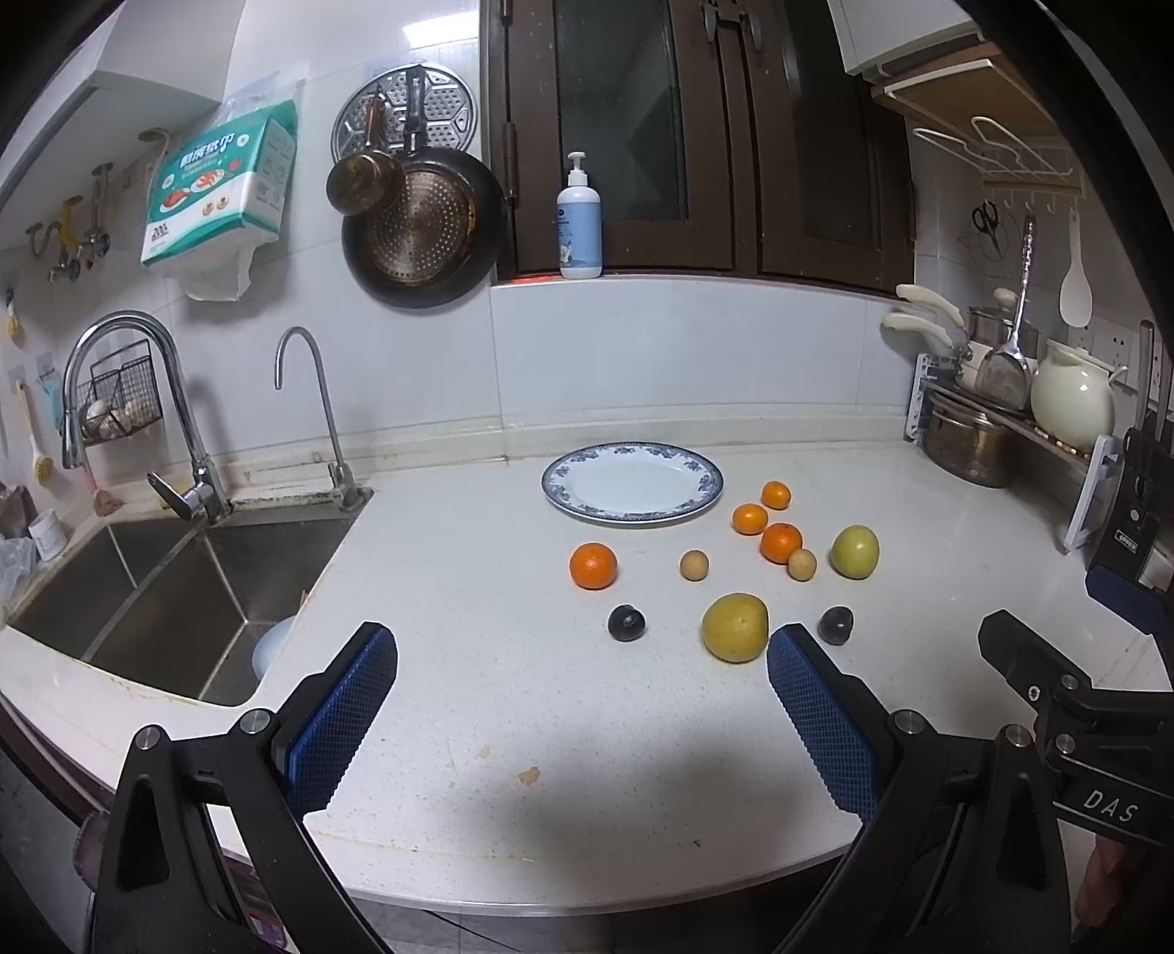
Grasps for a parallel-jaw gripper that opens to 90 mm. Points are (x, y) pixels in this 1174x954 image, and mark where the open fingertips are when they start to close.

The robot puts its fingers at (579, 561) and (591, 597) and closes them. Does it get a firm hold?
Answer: Yes

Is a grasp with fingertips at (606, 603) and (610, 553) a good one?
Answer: Yes

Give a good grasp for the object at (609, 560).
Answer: [[566, 558], [610, 602]]

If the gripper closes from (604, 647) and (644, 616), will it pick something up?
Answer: Yes

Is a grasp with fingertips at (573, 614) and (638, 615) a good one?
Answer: No

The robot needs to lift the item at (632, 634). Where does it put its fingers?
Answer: [[594, 630], [657, 631]]

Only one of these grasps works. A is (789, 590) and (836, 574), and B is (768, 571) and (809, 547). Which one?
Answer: B

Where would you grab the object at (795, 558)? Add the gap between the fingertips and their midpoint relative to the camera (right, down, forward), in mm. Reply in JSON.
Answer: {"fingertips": [[754, 539], [824, 580]], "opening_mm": 86, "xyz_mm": [193, 57, 389]}

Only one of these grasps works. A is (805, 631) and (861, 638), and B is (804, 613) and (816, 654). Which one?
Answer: A

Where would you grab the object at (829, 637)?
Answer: [[806, 622], [861, 643]]

